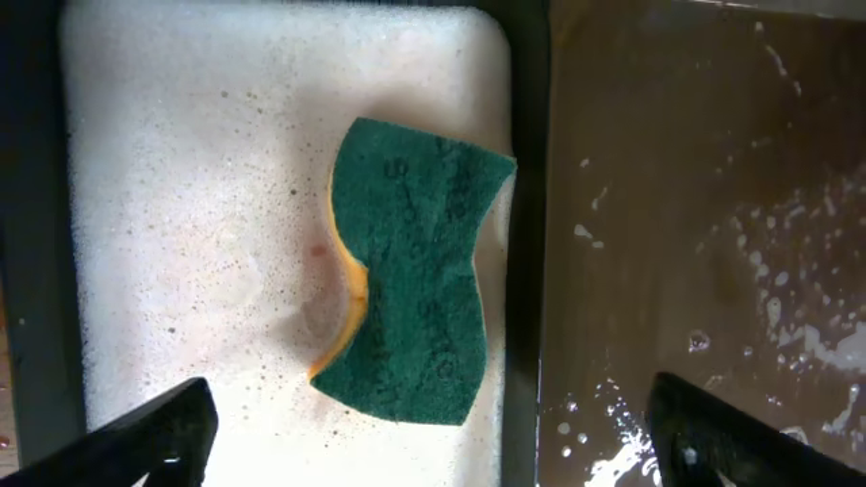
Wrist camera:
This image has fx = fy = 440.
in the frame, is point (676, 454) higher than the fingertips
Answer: no
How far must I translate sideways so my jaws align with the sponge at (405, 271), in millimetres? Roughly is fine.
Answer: 11 millimetres to the left
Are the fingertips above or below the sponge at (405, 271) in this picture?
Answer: below
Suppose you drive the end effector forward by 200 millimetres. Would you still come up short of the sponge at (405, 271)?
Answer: no
